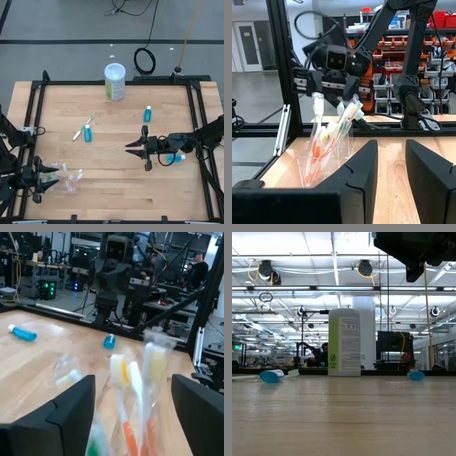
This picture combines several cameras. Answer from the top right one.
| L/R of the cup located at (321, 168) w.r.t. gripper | left |
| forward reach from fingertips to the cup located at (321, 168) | 247mm |
